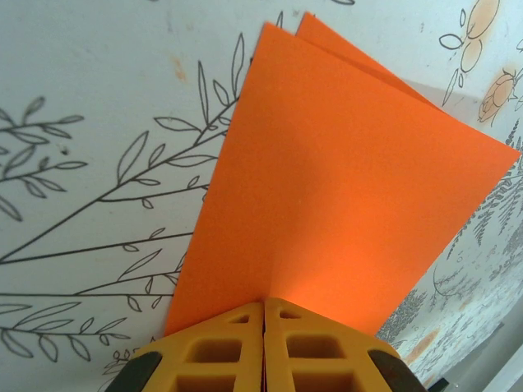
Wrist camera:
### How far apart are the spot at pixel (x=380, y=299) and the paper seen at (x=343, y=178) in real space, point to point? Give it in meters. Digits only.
0.068

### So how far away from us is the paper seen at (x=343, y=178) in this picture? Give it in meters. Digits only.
0.079

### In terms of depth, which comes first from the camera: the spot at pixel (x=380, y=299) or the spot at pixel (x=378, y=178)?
spot at pixel (x=378, y=178)

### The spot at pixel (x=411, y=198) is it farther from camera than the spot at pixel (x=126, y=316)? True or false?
True

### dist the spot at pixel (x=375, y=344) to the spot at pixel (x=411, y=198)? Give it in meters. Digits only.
0.047

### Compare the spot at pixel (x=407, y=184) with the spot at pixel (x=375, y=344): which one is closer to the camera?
spot at pixel (x=375, y=344)

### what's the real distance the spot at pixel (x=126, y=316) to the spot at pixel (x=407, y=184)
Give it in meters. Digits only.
0.079

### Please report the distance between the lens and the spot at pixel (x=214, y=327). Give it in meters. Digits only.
0.074

